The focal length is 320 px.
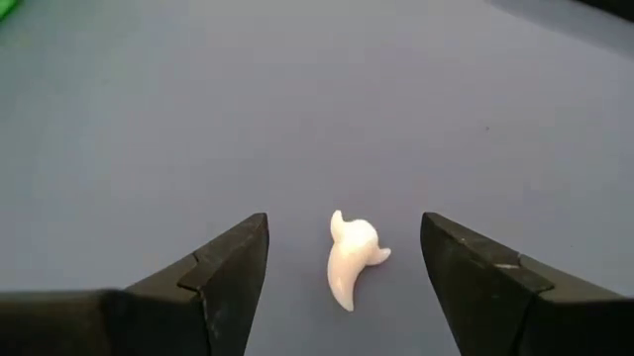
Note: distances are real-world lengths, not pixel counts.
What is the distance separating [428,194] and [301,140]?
0.197ft

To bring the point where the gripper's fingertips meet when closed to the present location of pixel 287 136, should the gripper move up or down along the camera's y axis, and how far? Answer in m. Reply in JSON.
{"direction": "up", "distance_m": 0.037}

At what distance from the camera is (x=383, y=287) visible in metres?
0.121

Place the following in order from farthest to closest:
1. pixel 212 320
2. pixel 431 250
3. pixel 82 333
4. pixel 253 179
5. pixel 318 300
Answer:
pixel 253 179, pixel 318 300, pixel 431 250, pixel 212 320, pixel 82 333

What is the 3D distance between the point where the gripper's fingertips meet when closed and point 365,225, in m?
0.013

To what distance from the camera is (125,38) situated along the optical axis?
0.176m

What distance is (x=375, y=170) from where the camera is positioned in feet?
0.460

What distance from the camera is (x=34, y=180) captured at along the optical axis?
14.3cm

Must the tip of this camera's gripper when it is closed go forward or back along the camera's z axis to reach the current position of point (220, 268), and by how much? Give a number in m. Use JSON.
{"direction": "back", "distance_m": 0.042}

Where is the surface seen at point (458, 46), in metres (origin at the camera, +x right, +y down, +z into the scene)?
(0.074, -0.067, 0.166)

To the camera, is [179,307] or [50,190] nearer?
[179,307]

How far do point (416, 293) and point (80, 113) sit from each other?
0.174 m

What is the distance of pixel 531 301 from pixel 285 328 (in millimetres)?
83

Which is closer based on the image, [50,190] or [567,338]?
[567,338]

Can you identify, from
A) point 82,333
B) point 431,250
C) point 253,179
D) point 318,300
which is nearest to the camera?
point 82,333

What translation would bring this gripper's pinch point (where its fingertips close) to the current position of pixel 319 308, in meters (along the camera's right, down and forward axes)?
(-0.009, 0.030, 0.010)

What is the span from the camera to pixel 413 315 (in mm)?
117

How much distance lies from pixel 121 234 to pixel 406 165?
124 mm

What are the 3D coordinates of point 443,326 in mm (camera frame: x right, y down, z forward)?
(46, 54, 115)

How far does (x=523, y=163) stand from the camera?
0.139 meters

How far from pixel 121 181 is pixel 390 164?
0.119m

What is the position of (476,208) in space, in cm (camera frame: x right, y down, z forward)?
(6.7, 1.3, 13.2)

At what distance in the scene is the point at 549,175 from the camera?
137 millimetres

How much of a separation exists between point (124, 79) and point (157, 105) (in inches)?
1.04

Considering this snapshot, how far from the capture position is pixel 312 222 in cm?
13.2

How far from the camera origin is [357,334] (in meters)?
0.115

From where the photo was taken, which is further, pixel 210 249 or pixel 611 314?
pixel 210 249
